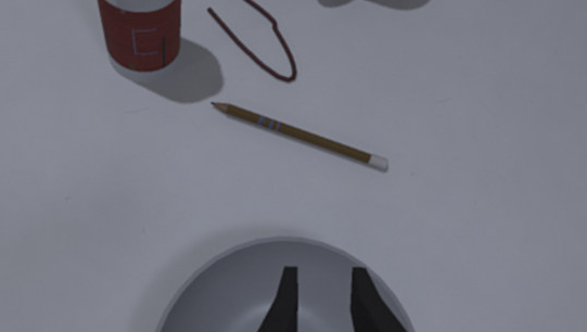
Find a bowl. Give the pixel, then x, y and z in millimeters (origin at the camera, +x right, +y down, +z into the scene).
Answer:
(229, 323), at (-43, 105, 330)

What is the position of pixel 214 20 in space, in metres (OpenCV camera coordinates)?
(-0.069, -0.126, 0.431)

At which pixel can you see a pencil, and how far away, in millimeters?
[303, 135], 395 millimeters

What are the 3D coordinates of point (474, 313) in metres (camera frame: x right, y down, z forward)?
(0.136, 0.111, 0.378)

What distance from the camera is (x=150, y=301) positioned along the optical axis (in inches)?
12.97

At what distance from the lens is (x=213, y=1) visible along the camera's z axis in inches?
17.28

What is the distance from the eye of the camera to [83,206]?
0.344 m

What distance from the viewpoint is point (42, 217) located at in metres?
0.335

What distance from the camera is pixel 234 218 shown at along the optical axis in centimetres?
36.5

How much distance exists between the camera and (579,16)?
0.535 m

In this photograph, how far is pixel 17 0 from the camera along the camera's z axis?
39.7 cm

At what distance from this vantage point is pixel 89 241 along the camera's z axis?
33.6 cm
